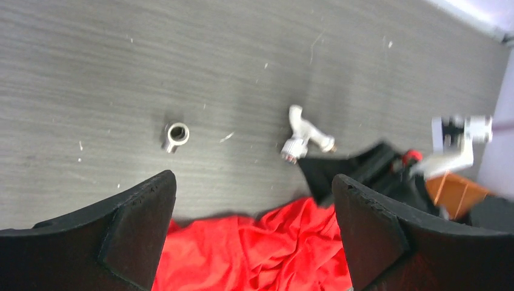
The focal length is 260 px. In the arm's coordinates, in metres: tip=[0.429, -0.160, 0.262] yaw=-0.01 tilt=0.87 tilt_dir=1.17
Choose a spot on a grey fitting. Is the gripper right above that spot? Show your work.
Grey fitting: pixel (176, 130)
Where the gripper would land: (184, 146)
Offset right in the image: about -0.015 m
Offset up in the image: about 0.024 m
Image right, in the arm's axes = (cos(yaw), sin(yaw)) = (cos(-0.01), sin(-0.01)) = (1.000, -0.010)
Image up, in the arm's axes = (-sin(yaw), cos(yaw)) = (0.010, 1.000)
Move = offset right * image right + offset up * image up = -0.015 * (1.000, -0.010) + 0.024 * (0.010, 1.000) = (-0.015, 0.024) m
Goal = tip + move = (0.429, -0.160) + (-0.015, 0.024) = (0.414, -0.136) m
Distance to move = sqrt((-0.015)^2 + 0.024^2) = 0.028 m
Lined up (within 0.02 m)? 0.028 >= 0.02, so no
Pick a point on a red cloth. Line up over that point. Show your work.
Red cloth: pixel (233, 253)
Where the gripper would land: (184, 146)
Offset right in the image: about 0.064 m
Offset up in the image: about -0.159 m
Image right, in the arm's axes = (cos(yaw), sin(yaw)) = (cos(-0.01), sin(-0.01)) = (1.000, -0.010)
Image up, in the arm's axes = (-sin(yaw), cos(yaw)) = (0.010, 1.000)
Move = offset right * image right + offset up * image up = 0.064 * (1.000, -0.010) + (-0.159) * (0.010, 1.000) = (0.062, -0.160) m
Goal = tip + move = (0.429, -0.160) + (0.062, -0.160) = (0.491, -0.320) m
Distance to move = sqrt(0.062^2 + (-0.160)^2) = 0.172 m
Lined up to begin with (within 0.02 m)? 0.172 >= 0.02, so no
